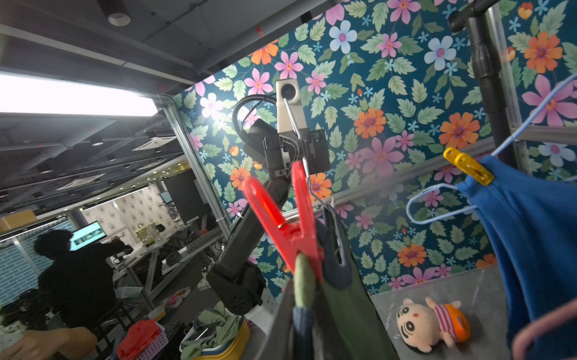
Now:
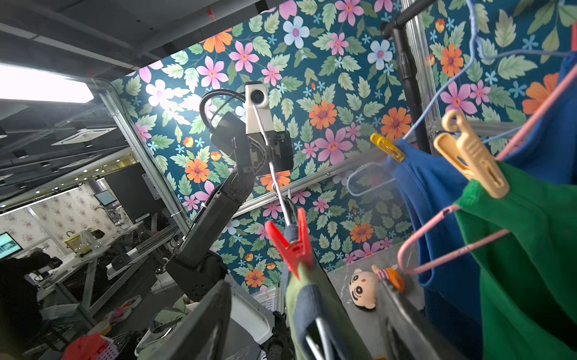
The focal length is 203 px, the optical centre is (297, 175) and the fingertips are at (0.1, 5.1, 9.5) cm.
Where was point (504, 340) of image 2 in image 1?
out of view
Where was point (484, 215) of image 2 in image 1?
out of view
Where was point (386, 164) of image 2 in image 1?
[465, 187]
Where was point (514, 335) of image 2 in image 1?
out of view
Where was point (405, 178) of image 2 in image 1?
[493, 206]
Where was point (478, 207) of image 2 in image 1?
out of view
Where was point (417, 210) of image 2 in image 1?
[508, 249]
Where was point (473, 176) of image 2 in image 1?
out of view
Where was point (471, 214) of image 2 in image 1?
out of view
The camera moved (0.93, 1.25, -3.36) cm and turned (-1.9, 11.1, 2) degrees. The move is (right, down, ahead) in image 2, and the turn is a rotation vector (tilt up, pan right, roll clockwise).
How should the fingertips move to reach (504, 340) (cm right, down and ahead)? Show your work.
Same point in image 1: out of view, so can't triangulate
Depth ≈ 21.0 cm
Right of the camera ≈ 21.4 cm
Down from the camera ≈ 16.1 cm
Offset = (right, down, depth) − fingertips = (21.4, 16.1, 21.0) − (0.1, 5.1, 9.5) = (21.3, 11.0, 11.5) cm
Between the fingers? no
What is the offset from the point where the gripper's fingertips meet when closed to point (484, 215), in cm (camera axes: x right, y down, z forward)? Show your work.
Same point in image 1: out of view, so can't triangulate
Depth ≈ 15.1 cm
Right of the camera ≈ 13.9 cm
Down from the camera ≈ 2.8 cm
Offset = (right, down, depth) − fingertips = (13.9, 2.8, 15.1) − (0.1, 5.1, 9.5) = (13.8, -2.3, 5.6) cm
Between the fingers? no
